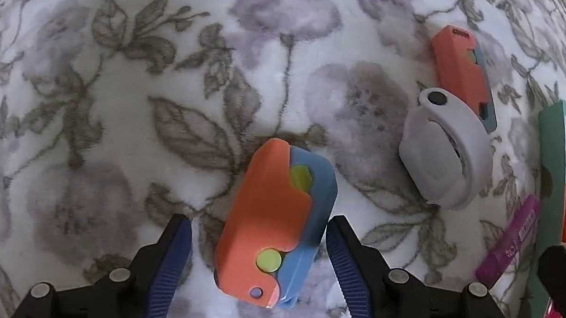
In reality, the blue-and-orange toy located at x=280, y=212 is 40 millimeters wide.
The z-distance from the camera to the blue-and-orange toy located at x=280, y=212 is 112 millimeters.
